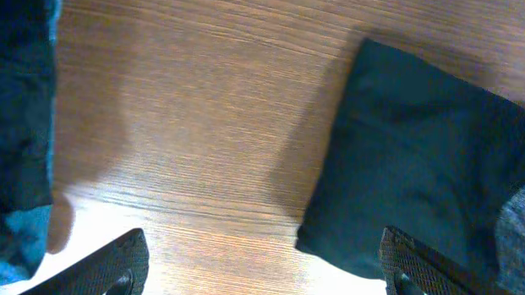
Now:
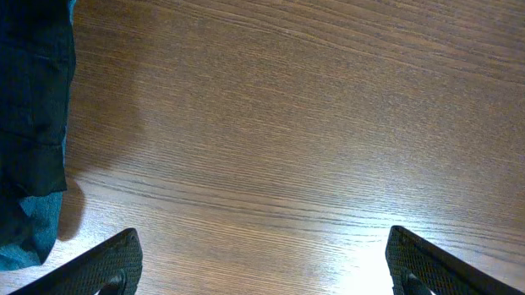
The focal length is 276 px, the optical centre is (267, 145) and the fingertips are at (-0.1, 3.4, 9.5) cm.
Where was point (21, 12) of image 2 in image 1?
[0, 31]
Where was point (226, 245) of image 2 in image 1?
[215, 253]
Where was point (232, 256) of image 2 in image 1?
[222, 264]
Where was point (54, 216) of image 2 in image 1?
[43, 230]
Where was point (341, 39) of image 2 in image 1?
[321, 46]
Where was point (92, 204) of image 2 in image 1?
[81, 217]
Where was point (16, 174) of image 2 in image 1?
[1, 189]
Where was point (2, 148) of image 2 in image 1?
out of view
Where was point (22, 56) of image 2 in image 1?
[3, 74]
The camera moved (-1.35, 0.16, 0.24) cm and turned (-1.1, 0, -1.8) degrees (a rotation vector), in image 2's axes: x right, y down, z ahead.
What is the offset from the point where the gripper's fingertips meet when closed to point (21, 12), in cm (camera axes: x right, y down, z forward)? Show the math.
In image 1: (0, 31)
Lens distortion: small
With the camera's turn undone = (0, 31) rotated by (1.1, 0, 1.8) degrees = (2, 16)
Shift in x = 2 - 21 = -19 px
Pixels from centre = 2 - 267 = -265 px
Depth = (focal length * move right - pixels from centre * move ahead) / shift = (276 * (-1.35) - (-265) * 0.24) / (-19) = (-372.6 - (-63.6)) / (-19) = -309 / (-19) = 16.3 cm
Right of the camera: about -14.7 cm
Down from the camera: about -8.0 cm
From the fingertips = (right, down, depth) - fingertips = (-14.7, -8.0, 16.3) - (-0.1, 3.4, 9.5) = (-14.6, -11.4, 6.8) cm
Between the fingers? no
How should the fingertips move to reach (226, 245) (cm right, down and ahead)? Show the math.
In image 1: (215, 253)
Lens distortion: small
With the camera's turn undone = (215, 253) rotated by (1.1, 0, 1.8) degrees = (212, 245)
Shift in x = 212 - 226 = -14 px
Pixels from centre = 212 - 267 = -55 px
Depth = (focal length * move right - pixels from centre * move ahead) / shift = (276 * (-1.35) - (-55) * 0.24) / (-14) = (-372.6 - (-13.2)) / (-14) = -359.4 / (-14) = 25.7 cm
Right of the camera = (x - centre x) * depth / focal length = (226 - 267) * 25.7 / 276 = -3.8 cm
Down from the camera = (y - centre y) * depth / focal length = (245 - 145) * 25.7 / 276 = 9.3 cm
From the fingertips = (right, down, depth) - fingertips = (-3.8, 9.3, 25.7) - (-0.1, 3.4, 9.5) = (-3.7, 5.9, 16.2) cm
Between the fingers? no
